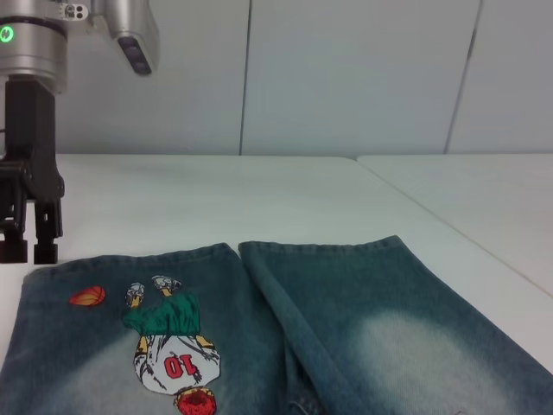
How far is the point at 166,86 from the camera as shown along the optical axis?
2.566 feet

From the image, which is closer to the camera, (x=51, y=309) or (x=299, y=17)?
(x=51, y=309)

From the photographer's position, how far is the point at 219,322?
1.393 feet

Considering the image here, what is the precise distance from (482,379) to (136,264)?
312mm

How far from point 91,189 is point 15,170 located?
0.248 meters

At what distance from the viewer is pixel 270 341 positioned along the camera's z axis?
407mm

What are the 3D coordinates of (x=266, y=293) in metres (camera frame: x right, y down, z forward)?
(-0.013, 0.073, 0.449)

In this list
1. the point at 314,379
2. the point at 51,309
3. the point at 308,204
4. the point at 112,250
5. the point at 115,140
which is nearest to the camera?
the point at 314,379

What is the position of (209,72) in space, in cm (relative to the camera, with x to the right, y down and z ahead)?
(-10.9, -20.5, 79.0)

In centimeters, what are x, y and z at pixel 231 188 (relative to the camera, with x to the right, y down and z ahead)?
(-6.9, -2.7, 71.0)

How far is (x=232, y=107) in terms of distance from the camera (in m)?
0.826

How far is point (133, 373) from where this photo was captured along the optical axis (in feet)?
1.189

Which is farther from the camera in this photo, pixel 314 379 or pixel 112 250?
pixel 112 250

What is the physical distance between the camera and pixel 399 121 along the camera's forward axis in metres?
0.928

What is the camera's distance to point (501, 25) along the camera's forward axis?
90.2 cm

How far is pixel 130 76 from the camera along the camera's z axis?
76.2 cm

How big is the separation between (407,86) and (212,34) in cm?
34.6

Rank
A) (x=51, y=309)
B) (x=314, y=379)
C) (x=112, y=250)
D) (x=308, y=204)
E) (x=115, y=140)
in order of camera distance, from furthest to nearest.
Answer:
(x=115, y=140) > (x=308, y=204) > (x=112, y=250) > (x=51, y=309) > (x=314, y=379)

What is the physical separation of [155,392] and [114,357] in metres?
0.046

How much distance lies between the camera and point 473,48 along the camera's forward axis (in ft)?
2.976

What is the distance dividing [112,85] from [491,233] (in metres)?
0.556

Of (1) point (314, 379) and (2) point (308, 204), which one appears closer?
(1) point (314, 379)

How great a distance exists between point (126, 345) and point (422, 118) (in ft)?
2.333
